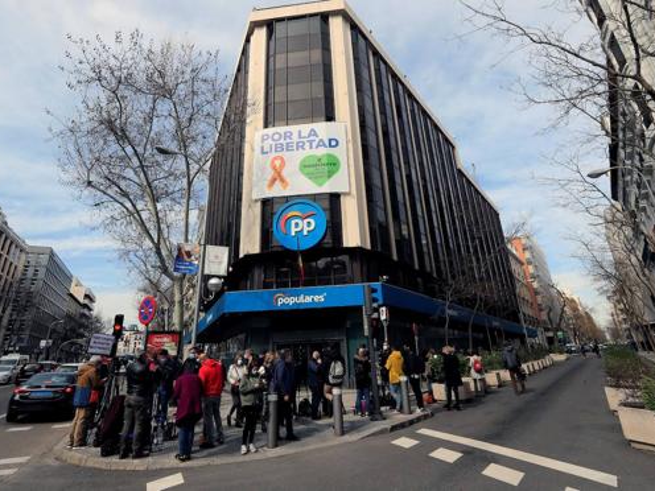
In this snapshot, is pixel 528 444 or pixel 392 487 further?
pixel 528 444

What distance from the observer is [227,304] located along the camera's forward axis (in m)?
19.6

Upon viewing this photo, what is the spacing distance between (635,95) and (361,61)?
2496 cm

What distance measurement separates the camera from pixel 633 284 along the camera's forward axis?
2369 centimetres

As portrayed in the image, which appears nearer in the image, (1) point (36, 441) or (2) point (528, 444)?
(2) point (528, 444)

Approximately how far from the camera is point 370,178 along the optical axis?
24.6m

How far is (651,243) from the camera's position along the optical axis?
9531mm

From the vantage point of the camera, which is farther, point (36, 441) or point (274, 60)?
point (274, 60)

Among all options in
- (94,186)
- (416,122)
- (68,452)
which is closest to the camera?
(68,452)

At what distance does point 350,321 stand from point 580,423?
1292cm

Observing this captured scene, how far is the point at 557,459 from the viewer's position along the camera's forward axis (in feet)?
20.5

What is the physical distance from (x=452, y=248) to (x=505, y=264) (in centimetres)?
2879

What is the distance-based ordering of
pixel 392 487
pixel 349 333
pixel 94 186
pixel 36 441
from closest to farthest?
pixel 392 487, pixel 36 441, pixel 94 186, pixel 349 333

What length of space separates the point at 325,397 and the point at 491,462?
5621mm

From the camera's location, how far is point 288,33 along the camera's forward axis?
27.5 metres

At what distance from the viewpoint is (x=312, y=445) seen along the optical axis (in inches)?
302

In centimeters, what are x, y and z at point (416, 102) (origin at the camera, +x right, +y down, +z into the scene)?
(985, -1597, 4049)

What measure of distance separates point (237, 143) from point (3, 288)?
53.7 m

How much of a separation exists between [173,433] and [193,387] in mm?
3214

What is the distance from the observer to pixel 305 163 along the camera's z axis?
22.8 metres

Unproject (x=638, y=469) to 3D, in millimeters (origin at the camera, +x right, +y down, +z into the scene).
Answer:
(4767, 3432, 5726)

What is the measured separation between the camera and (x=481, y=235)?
4835 centimetres

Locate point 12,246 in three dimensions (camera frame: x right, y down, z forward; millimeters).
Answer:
(-51641, 42, 57333)
